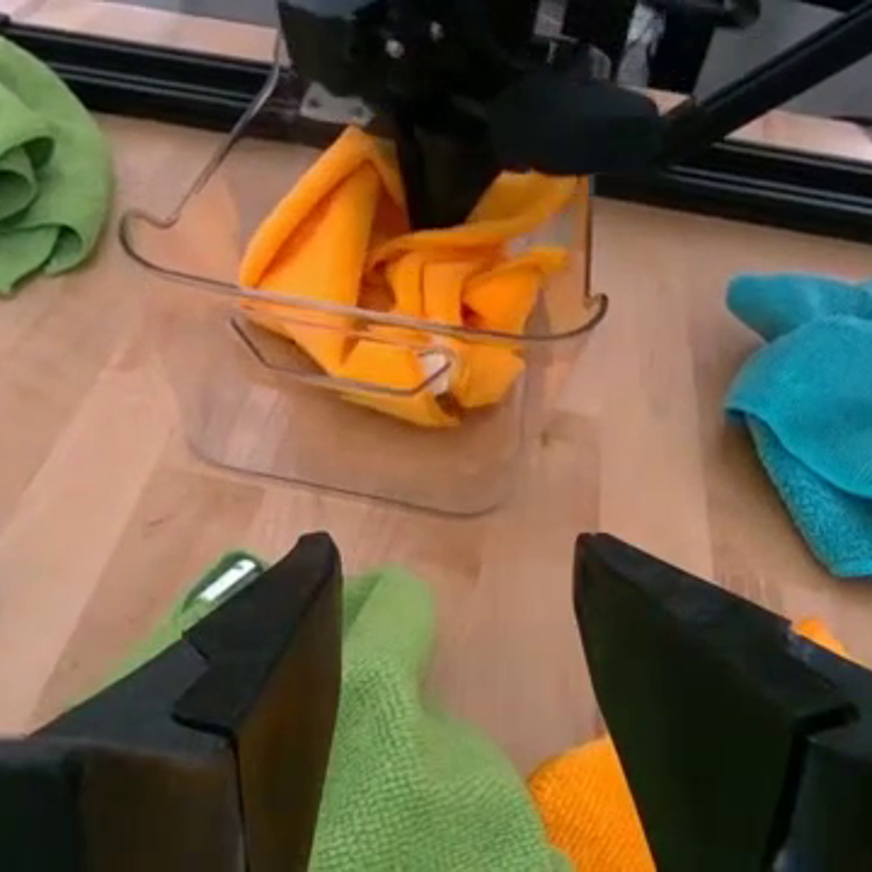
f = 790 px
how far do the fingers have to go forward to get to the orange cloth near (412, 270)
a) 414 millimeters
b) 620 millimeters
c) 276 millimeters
c

